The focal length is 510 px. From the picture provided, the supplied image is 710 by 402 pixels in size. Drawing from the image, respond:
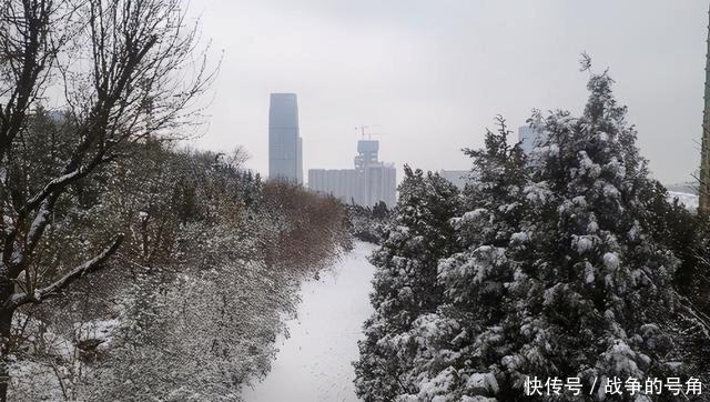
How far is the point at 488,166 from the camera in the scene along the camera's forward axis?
902cm

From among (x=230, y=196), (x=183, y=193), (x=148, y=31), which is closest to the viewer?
(x=148, y=31)

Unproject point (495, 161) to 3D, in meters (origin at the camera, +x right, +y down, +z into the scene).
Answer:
(2.49, -0.70, 9.02)

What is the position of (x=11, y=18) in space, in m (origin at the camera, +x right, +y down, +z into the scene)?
(-3.34, -1.77, 4.95)

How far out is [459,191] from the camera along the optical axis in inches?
562

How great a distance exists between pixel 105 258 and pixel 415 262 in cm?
927

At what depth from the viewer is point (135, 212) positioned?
54.1ft

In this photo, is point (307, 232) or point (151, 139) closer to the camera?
point (151, 139)

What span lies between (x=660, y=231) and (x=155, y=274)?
39.5ft

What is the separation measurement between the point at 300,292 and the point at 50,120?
24779mm

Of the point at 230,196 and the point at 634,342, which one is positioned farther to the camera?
the point at 230,196

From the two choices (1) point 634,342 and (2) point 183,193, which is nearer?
(1) point 634,342

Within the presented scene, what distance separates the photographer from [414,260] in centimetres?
1345

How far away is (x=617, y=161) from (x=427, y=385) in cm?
415

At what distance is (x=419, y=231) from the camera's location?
13.5 metres

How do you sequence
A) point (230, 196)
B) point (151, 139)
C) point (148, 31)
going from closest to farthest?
point (148, 31) → point (151, 139) → point (230, 196)

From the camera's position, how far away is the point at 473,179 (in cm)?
962

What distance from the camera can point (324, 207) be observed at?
5722cm

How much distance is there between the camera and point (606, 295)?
710 centimetres

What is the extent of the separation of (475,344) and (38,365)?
25.8ft

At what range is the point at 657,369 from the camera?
6824 millimetres

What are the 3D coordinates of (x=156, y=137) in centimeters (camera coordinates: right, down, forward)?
(-255, -82, 655)

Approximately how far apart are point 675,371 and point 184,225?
17.5 metres
